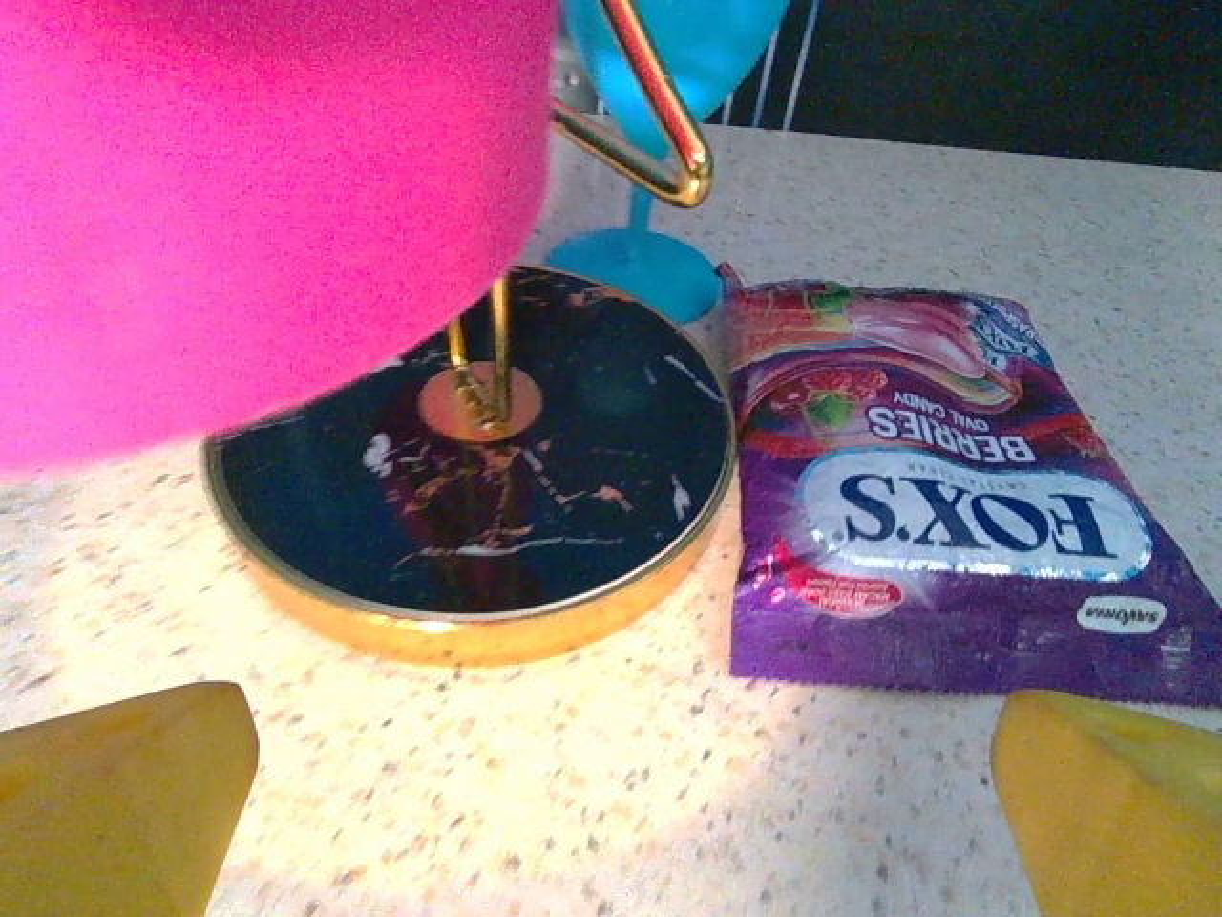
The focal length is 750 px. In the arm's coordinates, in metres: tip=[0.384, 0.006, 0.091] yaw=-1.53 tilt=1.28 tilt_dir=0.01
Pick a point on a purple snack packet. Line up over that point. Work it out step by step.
Purple snack packet: at (948, 535)
Where the gripper would land: (579, 914)
Error right in the image ≈ 0.090 m
Error up in the image ≈ 0.083 m
Image right, in the arm's axes = (cos(yaw), sin(yaw)) = (cos(-1.53), sin(-1.53)) = (0.041, -0.999)
Image up, in the arm's axes = (-sin(yaw), cos(yaw)) = (0.999, 0.041)
Move = error right × image right + error up × image up = 0.090 × (0.041, -0.999) + 0.083 × (0.999, 0.041) = (0.087, -0.087) m
Goal = tip + move = (0.384, 0.006) + (0.087, -0.087) = (0.471, -0.081) m
Distance to move = √(0.087² + (-0.087)²) = 0.123 m
Lined up to begin with (within 0.02 m)? 0.123 ≥ 0.02, so no
